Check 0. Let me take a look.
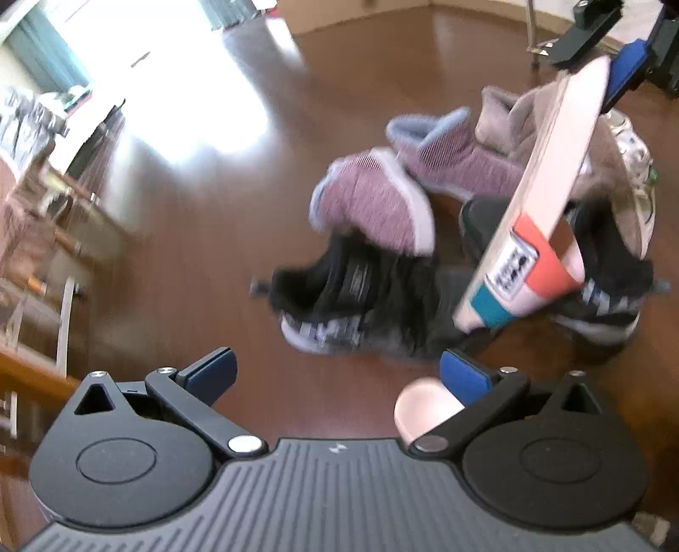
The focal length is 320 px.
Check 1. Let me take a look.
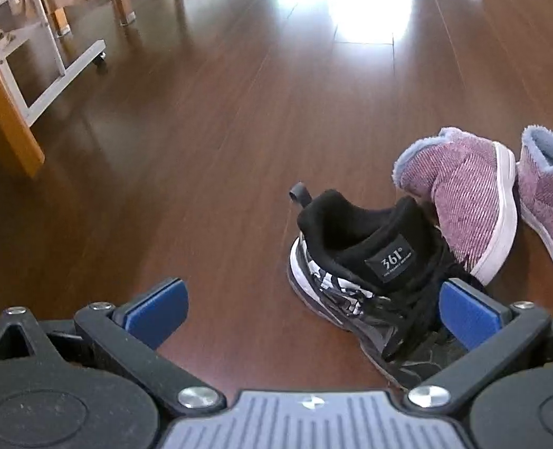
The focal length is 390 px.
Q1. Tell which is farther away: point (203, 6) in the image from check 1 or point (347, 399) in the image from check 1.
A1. point (203, 6) in the image from check 1

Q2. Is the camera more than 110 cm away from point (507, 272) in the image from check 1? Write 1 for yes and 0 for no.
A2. 0

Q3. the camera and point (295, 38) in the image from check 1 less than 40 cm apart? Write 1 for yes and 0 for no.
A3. 0

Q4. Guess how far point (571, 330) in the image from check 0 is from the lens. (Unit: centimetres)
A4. about 28.2 cm

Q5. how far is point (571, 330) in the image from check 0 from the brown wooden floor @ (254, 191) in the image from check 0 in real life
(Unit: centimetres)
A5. about 57.1 cm

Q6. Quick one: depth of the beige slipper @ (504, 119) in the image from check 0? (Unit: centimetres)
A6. about 40.5 cm

